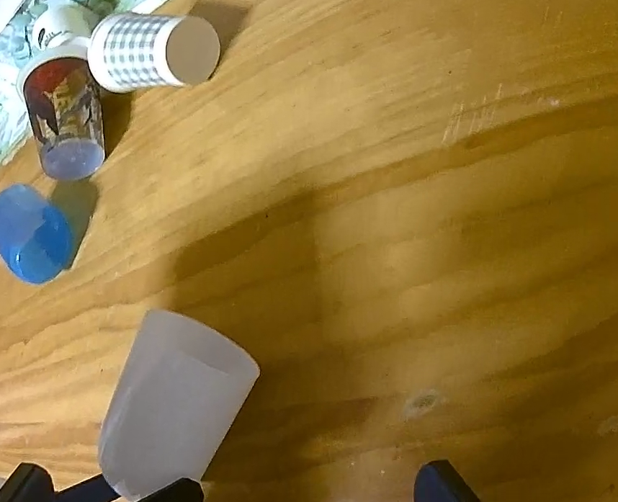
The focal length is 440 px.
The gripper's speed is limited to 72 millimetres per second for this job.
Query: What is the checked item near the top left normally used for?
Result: It is normally used for holding a drink.
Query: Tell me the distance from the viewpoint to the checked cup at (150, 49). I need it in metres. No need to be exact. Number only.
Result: 0.27
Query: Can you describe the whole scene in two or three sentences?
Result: A wooden surface with visible grain fills most of the view, with several cups gathered towards the left side. They include a frosted pale one near the gripper, a translucent blue one, a dark printed one and a checked one. Dark gripper parts show along the bottom edge.
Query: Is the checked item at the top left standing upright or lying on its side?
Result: Lying on its side
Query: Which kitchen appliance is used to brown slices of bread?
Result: A toaster
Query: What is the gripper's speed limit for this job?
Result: 72 millimetres per second
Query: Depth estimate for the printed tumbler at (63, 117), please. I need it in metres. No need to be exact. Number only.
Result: 0.32
